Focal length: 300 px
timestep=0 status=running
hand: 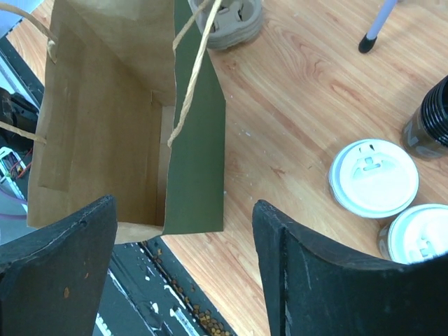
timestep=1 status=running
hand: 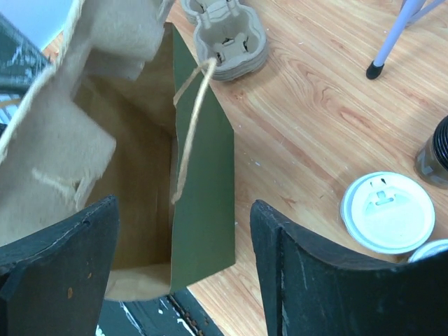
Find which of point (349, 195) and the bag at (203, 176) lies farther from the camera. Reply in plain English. Between point (349, 195) and the bag at (203, 176), the one lying at greater depth is point (349, 195).
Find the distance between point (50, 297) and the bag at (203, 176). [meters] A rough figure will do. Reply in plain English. The Euclidean distance from point (50, 297) to the bag at (203, 176) measures 0.21 meters.
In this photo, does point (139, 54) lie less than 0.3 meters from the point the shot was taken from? yes
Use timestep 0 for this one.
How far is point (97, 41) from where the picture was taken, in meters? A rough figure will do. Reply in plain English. The z-distance from the camera to point (97, 41) is 0.30 meters.
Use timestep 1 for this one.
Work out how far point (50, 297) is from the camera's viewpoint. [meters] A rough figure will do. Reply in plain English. The distance from the camera to point (50, 297) is 0.08 meters.
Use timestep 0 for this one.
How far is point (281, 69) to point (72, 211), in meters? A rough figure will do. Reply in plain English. Point (281, 69) and point (72, 211) are 0.38 meters apart.
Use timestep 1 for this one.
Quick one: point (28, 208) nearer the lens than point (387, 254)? yes
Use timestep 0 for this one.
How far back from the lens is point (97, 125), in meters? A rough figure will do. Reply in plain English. The camera is separated from point (97, 125) by 0.31 meters.
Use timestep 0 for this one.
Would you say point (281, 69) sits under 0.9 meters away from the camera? yes
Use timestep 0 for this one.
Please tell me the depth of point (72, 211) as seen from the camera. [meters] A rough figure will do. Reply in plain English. Point (72, 211) appears at a camera distance of 0.26 meters.
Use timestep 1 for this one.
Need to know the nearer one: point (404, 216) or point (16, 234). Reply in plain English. For point (404, 216) versus point (16, 234), closer to the camera is point (16, 234).
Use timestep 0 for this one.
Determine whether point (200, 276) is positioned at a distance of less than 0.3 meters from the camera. no
